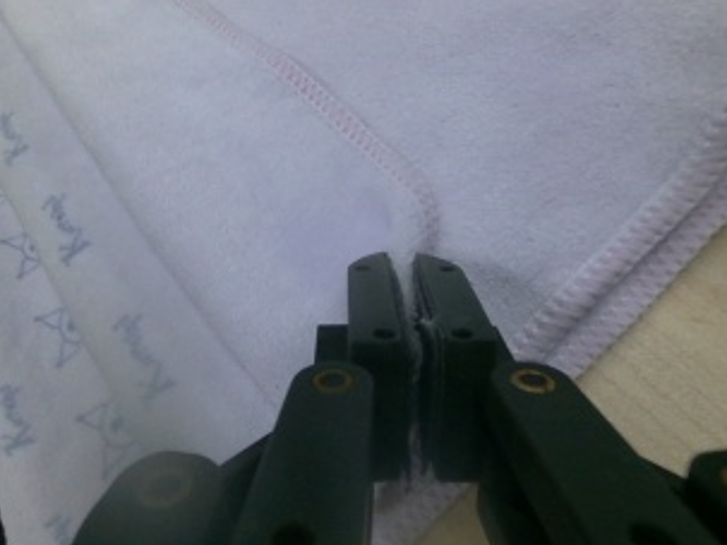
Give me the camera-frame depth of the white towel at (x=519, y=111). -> About 4.8 inches
